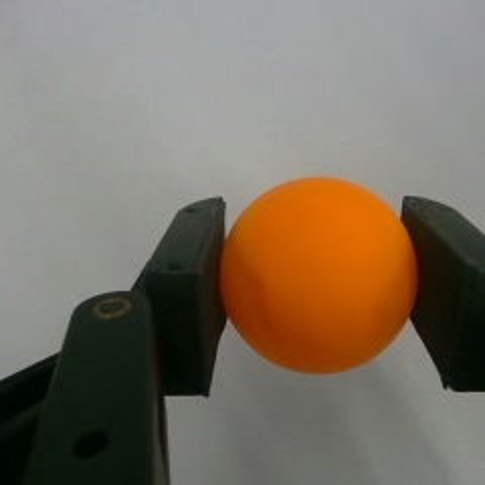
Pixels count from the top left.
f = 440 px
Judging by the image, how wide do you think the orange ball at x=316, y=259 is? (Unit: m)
0.041
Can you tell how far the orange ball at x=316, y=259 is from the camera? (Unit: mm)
85
